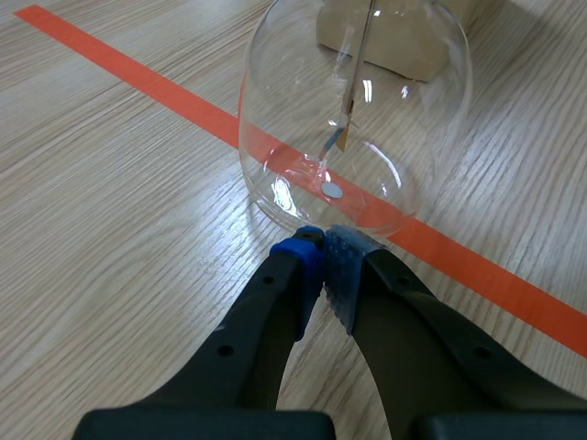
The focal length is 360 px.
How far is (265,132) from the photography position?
21.3 centimetres

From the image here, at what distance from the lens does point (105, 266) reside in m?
0.16

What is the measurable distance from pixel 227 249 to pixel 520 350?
135 mm

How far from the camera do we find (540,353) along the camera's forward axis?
14.9cm

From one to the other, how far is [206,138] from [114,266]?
0.291ft

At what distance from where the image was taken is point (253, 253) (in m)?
0.17

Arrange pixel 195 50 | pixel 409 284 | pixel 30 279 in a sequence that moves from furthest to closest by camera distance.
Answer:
pixel 195 50, pixel 30 279, pixel 409 284

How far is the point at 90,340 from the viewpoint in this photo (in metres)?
0.14

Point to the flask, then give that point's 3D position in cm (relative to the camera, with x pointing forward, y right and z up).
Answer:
(352, 110), at (22.9, 3.5, 7.4)

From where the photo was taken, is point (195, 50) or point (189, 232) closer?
point (189, 232)

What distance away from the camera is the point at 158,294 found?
6.16 inches

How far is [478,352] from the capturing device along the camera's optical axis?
8.1cm

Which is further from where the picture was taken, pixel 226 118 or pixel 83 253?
pixel 226 118

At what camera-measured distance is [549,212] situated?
19.2 cm

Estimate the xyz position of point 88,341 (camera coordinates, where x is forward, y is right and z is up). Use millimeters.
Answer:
(145, -84, -46)

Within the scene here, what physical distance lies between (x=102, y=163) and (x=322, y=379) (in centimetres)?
15.9

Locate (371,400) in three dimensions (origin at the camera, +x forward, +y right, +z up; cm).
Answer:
(13.7, 2.8, -6.6)

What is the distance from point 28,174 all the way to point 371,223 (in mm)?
181
